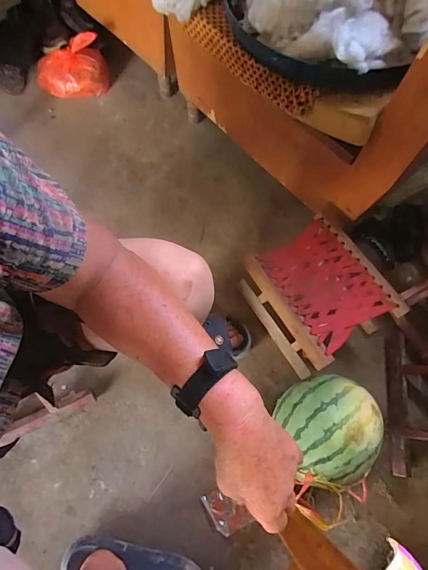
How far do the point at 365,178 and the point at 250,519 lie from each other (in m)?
0.73

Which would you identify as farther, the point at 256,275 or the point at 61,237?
the point at 256,275

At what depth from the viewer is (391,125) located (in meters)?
0.59

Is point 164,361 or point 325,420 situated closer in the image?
point 164,361

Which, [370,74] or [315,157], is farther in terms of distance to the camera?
[315,157]

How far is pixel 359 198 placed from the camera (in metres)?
0.76

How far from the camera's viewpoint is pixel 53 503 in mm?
747

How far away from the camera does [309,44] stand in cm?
59.9

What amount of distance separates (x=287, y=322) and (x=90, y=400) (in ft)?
1.58

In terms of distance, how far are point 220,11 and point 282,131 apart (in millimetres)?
272

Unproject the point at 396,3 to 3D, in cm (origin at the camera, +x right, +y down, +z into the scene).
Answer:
(30.1, -46.6, 59.3)

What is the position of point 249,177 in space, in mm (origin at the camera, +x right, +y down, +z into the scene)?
(107, -327, 1094)

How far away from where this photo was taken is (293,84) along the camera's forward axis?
0.67m

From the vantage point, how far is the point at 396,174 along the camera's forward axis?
2.183ft

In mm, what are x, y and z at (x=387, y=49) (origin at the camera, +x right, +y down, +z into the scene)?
(284, -385, 587)

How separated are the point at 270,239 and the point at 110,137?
0.63m

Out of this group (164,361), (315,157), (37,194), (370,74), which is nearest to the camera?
(37,194)

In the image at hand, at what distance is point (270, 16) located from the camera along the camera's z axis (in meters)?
0.61

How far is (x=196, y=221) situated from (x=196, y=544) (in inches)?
30.52

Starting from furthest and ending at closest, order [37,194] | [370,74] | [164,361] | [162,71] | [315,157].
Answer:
[162,71] > [315,157] > [370,74] > [164,361] > [37,194]

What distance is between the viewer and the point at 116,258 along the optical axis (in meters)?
0.35

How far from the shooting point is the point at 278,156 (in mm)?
878

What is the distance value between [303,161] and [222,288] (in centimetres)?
36.5
